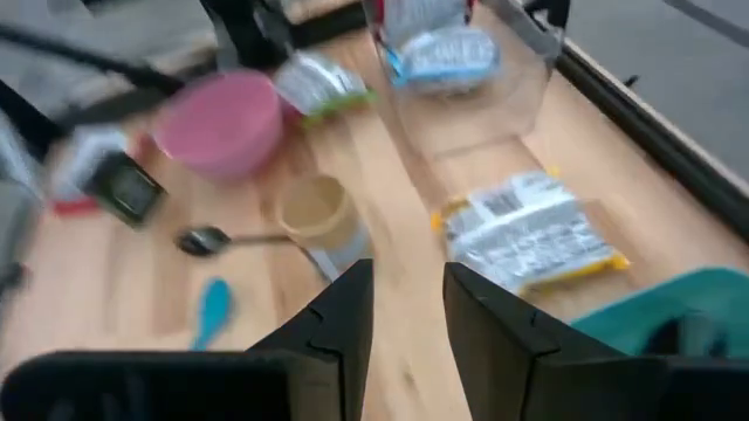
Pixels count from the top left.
Operator: How far must the fingertips go to be at the small teal bin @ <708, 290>?
Robot: The Euclidean distance from the gripper fingertips to the small teal bin is 10.7in.
Operator: Do I correct left or right to get aligned with the food packet @ <521, 235>?
Robot: To reach the food packet @ <521, 235>, the hand has to go right.
Operator: Still short of the food packet @ <521, 235> after the jaws advance 5in straight ahead? (Y/N)
Robot: Y.
